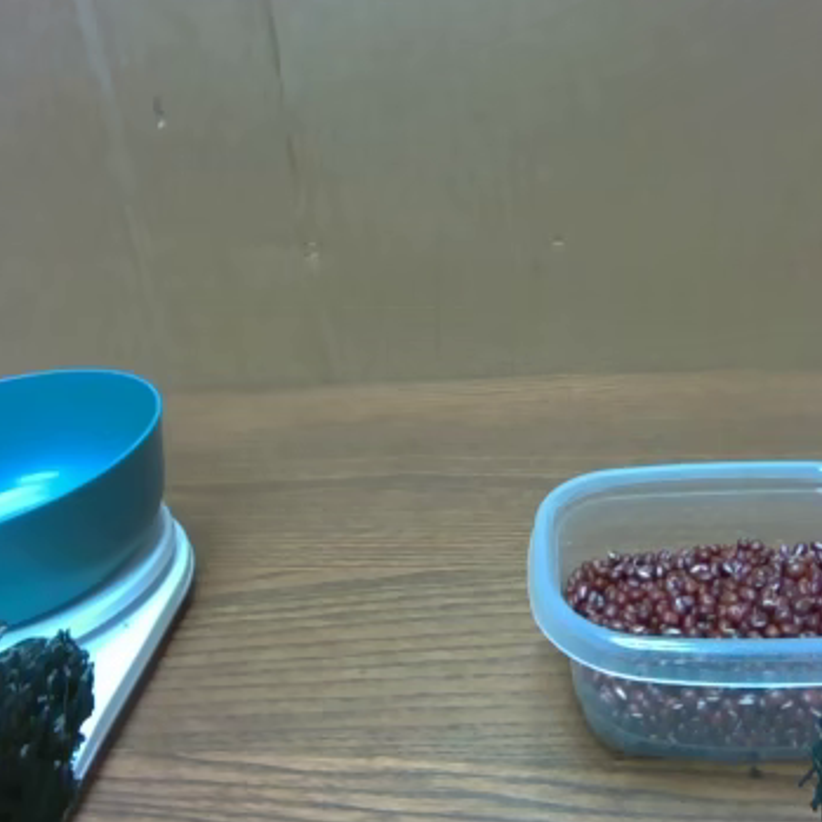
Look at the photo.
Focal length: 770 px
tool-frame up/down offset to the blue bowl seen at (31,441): Down 13.0 cm.
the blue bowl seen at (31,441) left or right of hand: Left.
